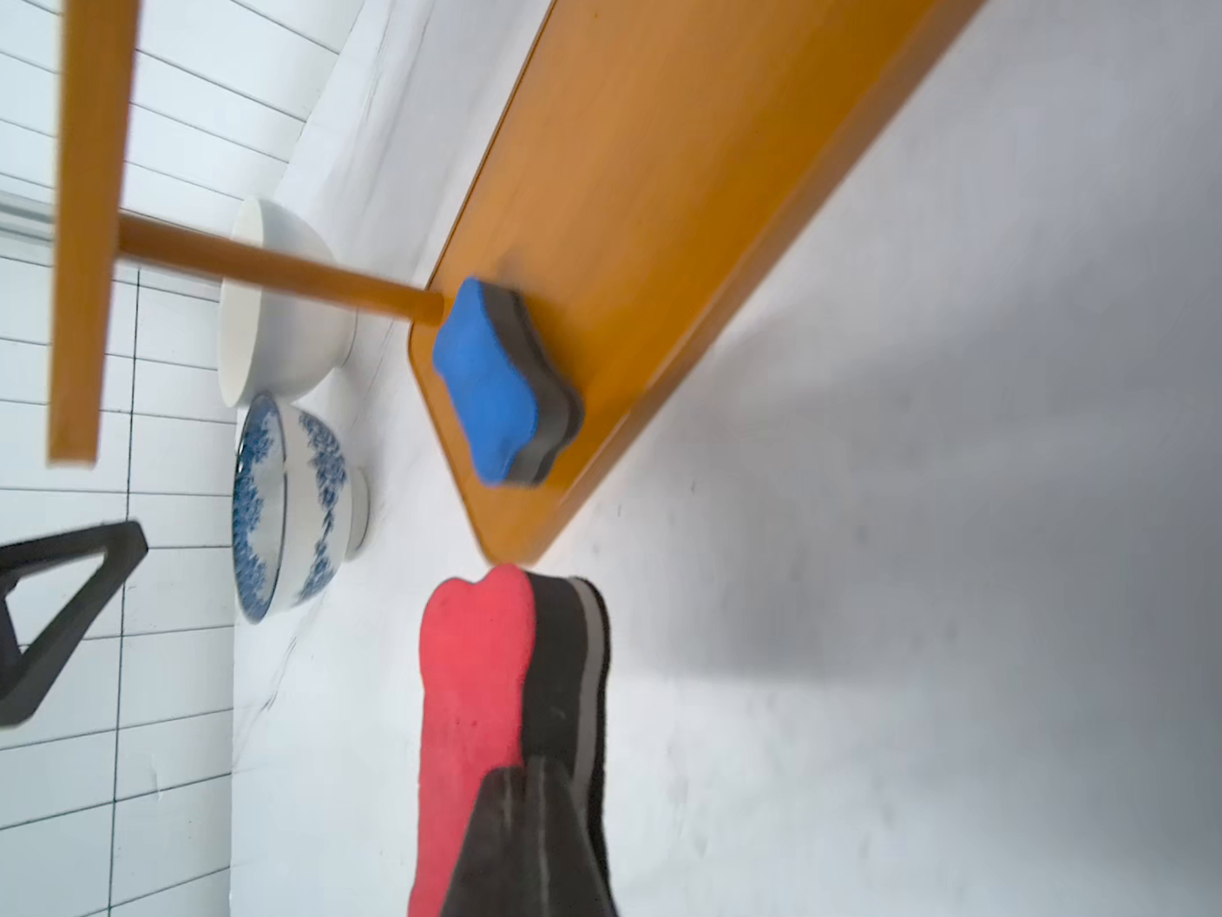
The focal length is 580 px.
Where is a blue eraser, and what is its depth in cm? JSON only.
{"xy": [514, 399], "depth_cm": 18.5}
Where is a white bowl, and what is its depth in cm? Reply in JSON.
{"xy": [299, 490], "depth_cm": 29.1}
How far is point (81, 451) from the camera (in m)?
0.165
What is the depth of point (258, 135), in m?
0.542
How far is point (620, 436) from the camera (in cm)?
18.0
